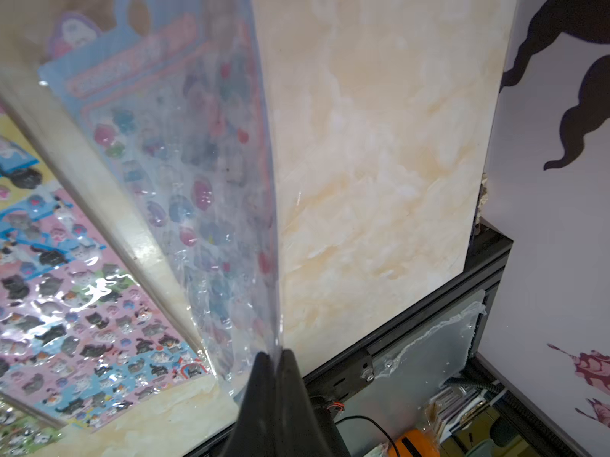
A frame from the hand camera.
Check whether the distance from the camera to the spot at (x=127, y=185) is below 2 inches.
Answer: No
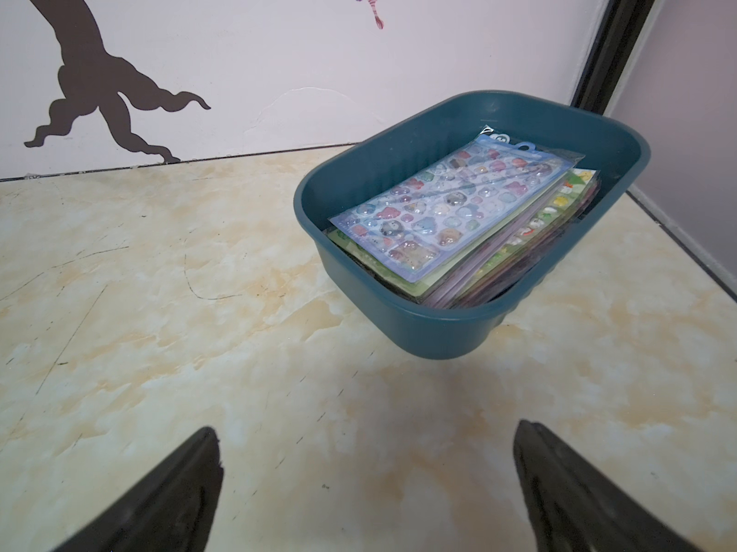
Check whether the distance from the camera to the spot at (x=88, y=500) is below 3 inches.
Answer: No
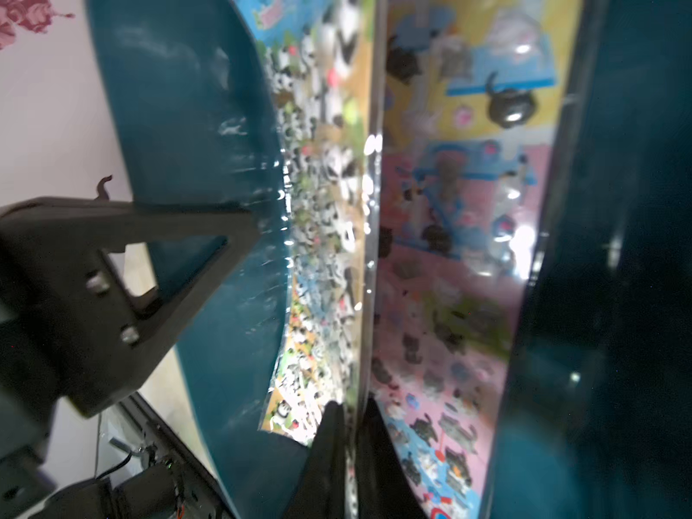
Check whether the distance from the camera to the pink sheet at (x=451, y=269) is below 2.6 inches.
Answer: No
